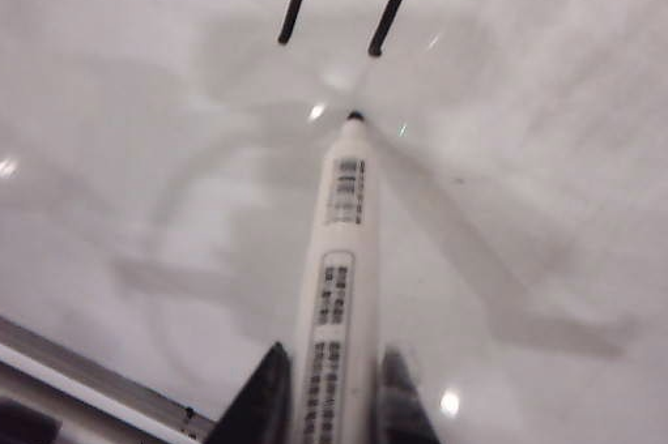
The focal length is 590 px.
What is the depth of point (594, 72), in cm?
15.0
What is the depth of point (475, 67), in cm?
15.6
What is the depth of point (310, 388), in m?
0.091
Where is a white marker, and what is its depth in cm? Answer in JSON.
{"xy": [334, 371], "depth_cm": 9.3}
